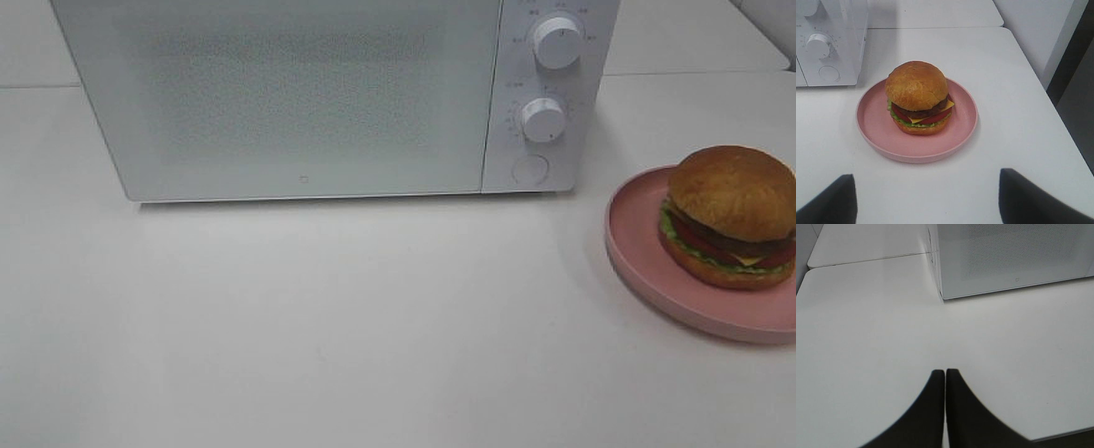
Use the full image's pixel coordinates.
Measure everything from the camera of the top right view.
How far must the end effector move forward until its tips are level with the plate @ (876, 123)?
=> 335 mm
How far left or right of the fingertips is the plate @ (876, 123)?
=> left 76 mm
